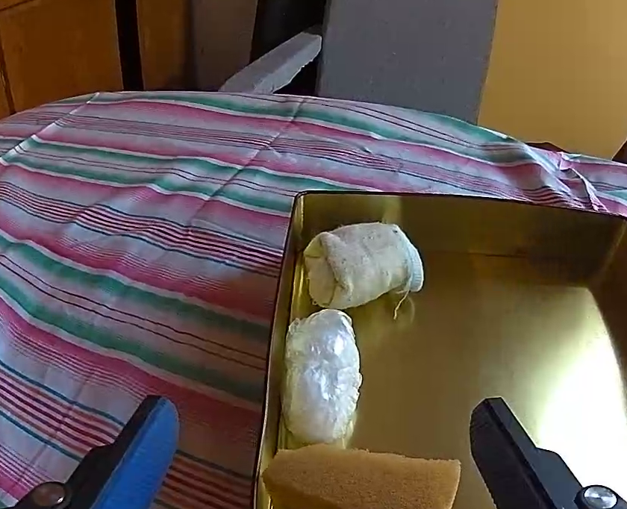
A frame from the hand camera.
What's the distance to the spot at pixel column 563, row 133 from the camera position? Tell me briefly.
Answer: About 90.3 cm.
What's nearer the camera in this picture, the spot at pixel column 381, row 306 or the spot at pixel column 106, row 149? Tell me briefly.
Answer: Looks like the spot at pixel column 381, row 306.
Pick the nearer of the spot at pixel column 276, row 83 and the spot at pixel column 141, row 160. Tell me briefly.
Answer: Should be the spot at pixel column 141, row 160.
At what distance from the camera does the spot at pixel column 259, row 140 appear? Tell me briefly.
Answer: About 49.4 cm.
Based on this photo, what's the distance between the spot at pixel column 234, row 4 and the spot at pixel column 381, row 306? Tell me briefly.
Answer: It's about 126.8 cm.
What is the direct line distance between the spot at pixel column 259, row 140 and the spot at pixel column 141, row 160? Tell me briefly.
Answer: Around 13.1 cm.
Find the depth of the spot at pixel column 234, row 4. Tell me briefly.
Answer: Around 124.3 cm.
